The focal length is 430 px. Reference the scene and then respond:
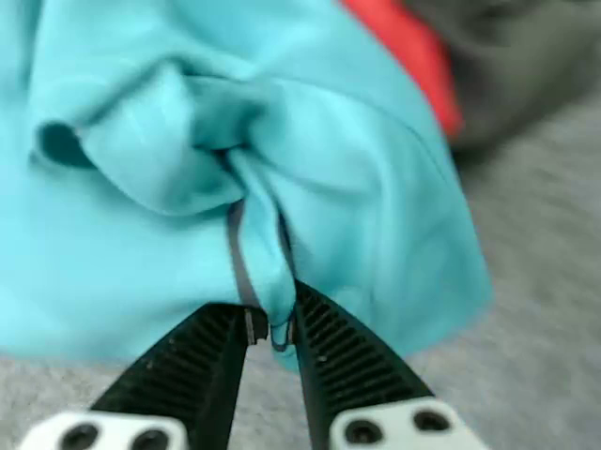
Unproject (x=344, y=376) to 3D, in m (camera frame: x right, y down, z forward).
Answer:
(0.011, 0.032, 0.088)

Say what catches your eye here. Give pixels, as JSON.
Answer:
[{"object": "red shirt", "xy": [413, 56]}, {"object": "turquoise shirt", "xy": [309, 158]}]

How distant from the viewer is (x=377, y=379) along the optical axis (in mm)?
87

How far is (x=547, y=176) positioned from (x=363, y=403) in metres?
0.15

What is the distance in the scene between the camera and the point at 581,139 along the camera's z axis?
184 millimetres

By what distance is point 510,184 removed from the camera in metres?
0.19

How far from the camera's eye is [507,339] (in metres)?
0.21

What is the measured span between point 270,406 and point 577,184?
17.9 centimetres

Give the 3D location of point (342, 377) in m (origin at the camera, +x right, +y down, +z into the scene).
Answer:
(0.011, 0.032, 0.088)

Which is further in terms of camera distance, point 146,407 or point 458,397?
point 458,397

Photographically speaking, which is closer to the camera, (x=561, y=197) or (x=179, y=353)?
(x=179, y=353)

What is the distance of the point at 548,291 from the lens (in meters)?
0.20

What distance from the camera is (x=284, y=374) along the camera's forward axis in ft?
0.71

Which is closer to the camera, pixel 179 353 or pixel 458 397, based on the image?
pixel 179 353

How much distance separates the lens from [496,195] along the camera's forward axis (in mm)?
192

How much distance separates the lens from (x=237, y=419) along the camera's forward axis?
0.22m

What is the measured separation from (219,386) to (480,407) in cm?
17.6

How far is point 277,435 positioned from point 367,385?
0.16 meters
